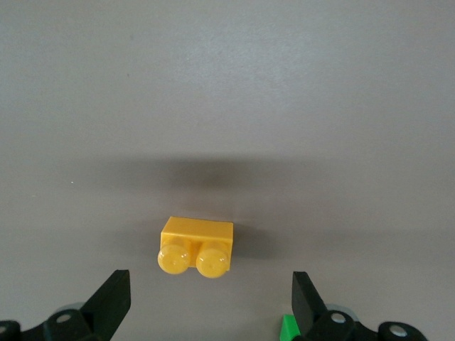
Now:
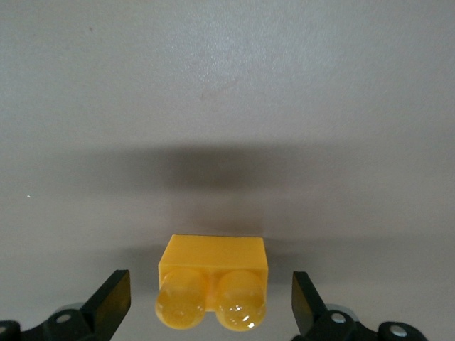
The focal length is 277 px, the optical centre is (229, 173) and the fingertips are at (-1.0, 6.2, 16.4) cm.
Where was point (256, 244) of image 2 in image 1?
[228, 226]
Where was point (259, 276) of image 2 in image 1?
[227, 245]
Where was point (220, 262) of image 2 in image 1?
[202, 235]
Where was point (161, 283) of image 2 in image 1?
[162, 245]
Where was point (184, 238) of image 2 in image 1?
[179, 219]
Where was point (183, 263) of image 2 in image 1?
[177, 234]
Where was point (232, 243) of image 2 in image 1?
[212, 224]
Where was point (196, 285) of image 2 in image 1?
[185, 247]
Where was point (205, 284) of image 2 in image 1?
[191, 247]
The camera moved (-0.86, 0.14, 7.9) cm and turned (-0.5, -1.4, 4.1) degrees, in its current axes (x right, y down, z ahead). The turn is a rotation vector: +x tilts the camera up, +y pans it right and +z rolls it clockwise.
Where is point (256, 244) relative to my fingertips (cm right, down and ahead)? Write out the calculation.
In image 1: (228, 226)
Lens distortion: small
Corrected for the turn = (228, 226) rotated by (0.5, 1.4, -4.1) degrees = (238, 223)
Shift in y = 223 - 244 = -21 px
Pixels from centre = 223 - 173 = 50 px
Depth = (focal length * move down - pixels from centre * move ahead) / shift = (277 * 0.14 - 50 * 7.9) / (-21) = (38.78 - 395) / (-21) = -356.22 / (-21) = 17.0 cm
Right of the camera = (x - centre x) * depth / focal length = (256 - 229) * 17.0 / 277 = 1.7 cm
Down from the camera = (y - centre y) * depth / focal length = (244 - 173) * 17.0 / 277 = 4.4 cm
Offset = (right, down, depth) - fingertips = (1.7, 4.4, 17.0) - (-1.0, 6.2, 16.4) = (2.7, -1.8, 0.6) cm
Is that point where the fingertips would close? maybe
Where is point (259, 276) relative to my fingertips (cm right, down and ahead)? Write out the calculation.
In image 1: (227, 245)
Lens distortion: small
Corrected for the turn = (227, 245) rotated by (0.5, 1.4, -4.1) degrees = (239, 242)
Shift in y = 242 - 276 = -34 px
Pixels from centre = 242 - 173 = 69 px
Depth = (focal length * move down - pixels from centre * move ahead) / shift = (277 * 0.14 - 69 * 7.9) / (-34) = (38.78 - 545.1) / (-34) = -506.32 / (-34) = 14.9 cm
Right of the camera = (x - centre x) * depth / focal length = (259 - 229) * 14.9 / 277 = 1.6 cm
Down from the camera = (y - centre y) * depth / focal length = (276 - 173) * 14.9 / 277 = 5.5 cm
Offset = (right, down, depth) - fingertips = (1.6, 5.5, 14.9) - (-1.0, 6.2, 16.4) = (2.6, -0.7, -1.5) cm
Is that point where the fingertips would close? maybe
